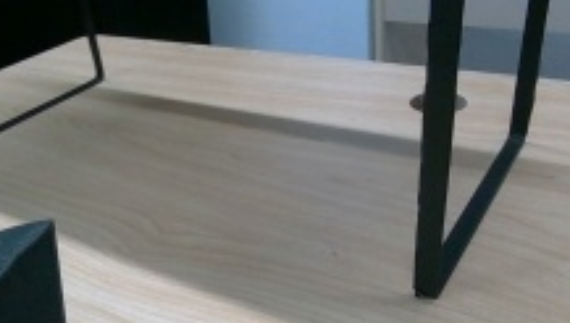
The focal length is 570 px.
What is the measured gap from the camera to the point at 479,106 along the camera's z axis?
1.221 ft

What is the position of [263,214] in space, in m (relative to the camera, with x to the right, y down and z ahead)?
(-0.011, 0.026, 0.282)

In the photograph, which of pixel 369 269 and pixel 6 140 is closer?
pixel 369 269

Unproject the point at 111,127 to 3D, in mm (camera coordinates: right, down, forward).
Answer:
(-119, -23, 391)

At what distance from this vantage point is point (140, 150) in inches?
13.96

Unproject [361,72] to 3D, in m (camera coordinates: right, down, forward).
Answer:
(0.059, -0.068, 0.450)

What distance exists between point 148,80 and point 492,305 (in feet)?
1.129

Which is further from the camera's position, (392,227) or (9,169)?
(9,169)

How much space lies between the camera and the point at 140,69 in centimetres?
49.7

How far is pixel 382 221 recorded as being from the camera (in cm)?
26.8

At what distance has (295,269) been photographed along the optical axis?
9.48 inches

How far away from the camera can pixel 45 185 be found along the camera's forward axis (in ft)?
1.064

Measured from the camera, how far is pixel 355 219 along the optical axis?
27.1 centimetres

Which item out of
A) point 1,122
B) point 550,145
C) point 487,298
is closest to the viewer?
point 487,298

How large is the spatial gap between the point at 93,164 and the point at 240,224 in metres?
0.122

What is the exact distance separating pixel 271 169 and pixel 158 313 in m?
0.122

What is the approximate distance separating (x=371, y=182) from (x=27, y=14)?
0.643 m

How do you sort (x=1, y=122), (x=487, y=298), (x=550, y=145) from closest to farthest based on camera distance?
(x=487, y=298) → (x=550, y=145) → (x=1, y=122)

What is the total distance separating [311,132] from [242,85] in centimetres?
10.5

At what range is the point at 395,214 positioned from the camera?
10.75 inches

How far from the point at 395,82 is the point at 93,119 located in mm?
219

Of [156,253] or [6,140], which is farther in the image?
[6,140]

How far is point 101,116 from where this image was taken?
408 millimetres
